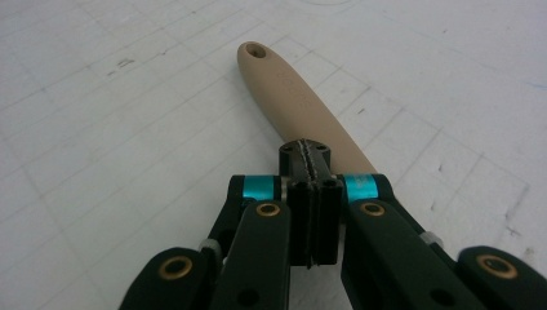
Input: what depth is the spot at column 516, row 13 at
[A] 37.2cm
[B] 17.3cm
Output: [B] 17.3cm
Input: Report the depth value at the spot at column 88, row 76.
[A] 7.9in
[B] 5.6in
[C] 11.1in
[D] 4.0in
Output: [B] 5.6in
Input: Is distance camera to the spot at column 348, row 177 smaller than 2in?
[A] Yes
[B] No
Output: [B] No
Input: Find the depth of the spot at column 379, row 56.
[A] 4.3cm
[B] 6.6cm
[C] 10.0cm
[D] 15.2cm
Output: [D] 15.2cm
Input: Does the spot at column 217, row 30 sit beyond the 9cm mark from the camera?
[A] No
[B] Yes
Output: [B] Yes
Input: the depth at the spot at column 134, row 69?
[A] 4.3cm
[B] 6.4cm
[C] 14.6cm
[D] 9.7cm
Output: [C] 14.6cm
